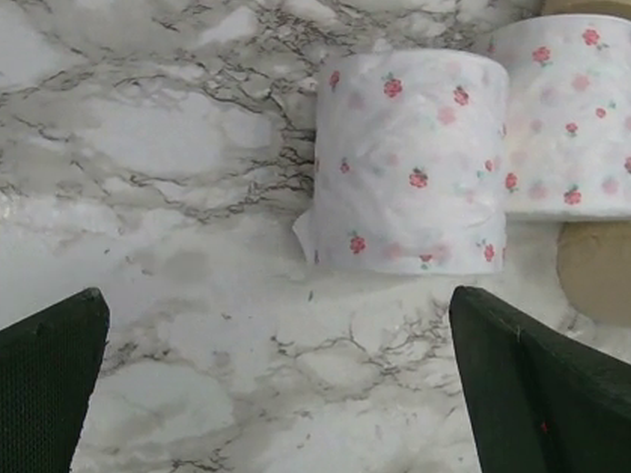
Query: the pink-dotted roll at <411, 160> further than 30 inches from cam
Yes or no?
Result: No.
Query: Given the spot at <327, 67> and the spot at <366, 333>, return the one closer to the camera.
Result: The spot at <327, 67>.
Query: Check: the spot at <411, 289> nearer than 35 inches to camera? Yes or no?
Result: Yes.
Query: How far do you reckon the spot at <195, 199> is from the pink-dotted roll at <411, 160>? A rough figure will do.
Result: Approximately 5 inches.
Query: Depth-wise, the spot at <431, 329> or the spot at <195, 199>: which comes first?
Result: The spot at <195, 199>.
Query: Between the spot at <431, 329> and the spot at <327, 67>, how far is it? A rough figure will do.
Result: Approximately 8 inches.
Query: How far off is the spot at <625, 178> from whoever took this picture? A rough figure will do.
Result: Approximately 13 inches.
Query: What's the as-the-crow-flies distance from the spot at <625, 178> to the spot at <524, 455>? A rough figure will do.
Result: Approximately 11 inches.
